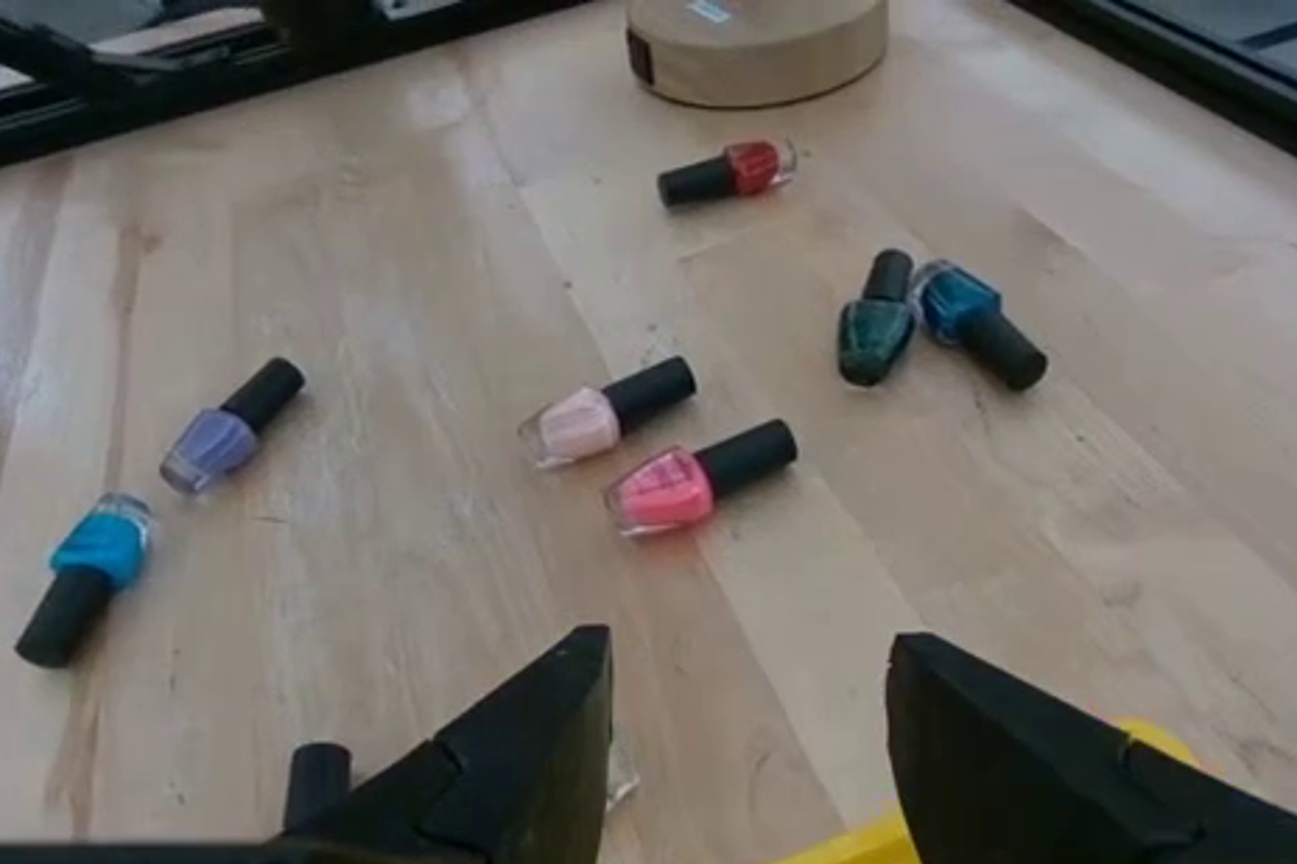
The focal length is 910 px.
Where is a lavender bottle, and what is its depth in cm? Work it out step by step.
Position in the image: (219, 443)
Endpoints: (174, 486), (293, 368)
Span in pixels = sqrt((293 - 174)^2 + (486 - 368)^2) = 168 px
True span ≈ 6.2 cm
Distance from the camera = focal length * true span / span in pixels = 910 * 6.2 / 168 = 33.6 cm
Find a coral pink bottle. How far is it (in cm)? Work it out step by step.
Position in the image: (666, 499)
Endpoints: (611, 510), (794, 449)
Span in pixels = sqrt((794 - 611)^2 + (510 - 449)^2) = 193 px
True span ≈ 6.1 cm
Distance from the camera = focal length * true span / span in pixels = 910 * 6.1 / 193 = 28.8 cm
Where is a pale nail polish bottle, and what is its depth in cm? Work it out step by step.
Position in the image: (591, 418)
Endpoints: (532, 452), (689, 367)
Span in pixels = sqrt((689 - 532)^2 + (452 - 367)^2) = 179 px
True span ≈ 6.1 cm
Distance from the camera = focal length * true span / span in pixels = 910 * 6.1 / 179 = 31.0 cm
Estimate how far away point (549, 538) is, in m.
0.290
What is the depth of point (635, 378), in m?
0.311
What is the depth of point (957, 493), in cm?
28.0
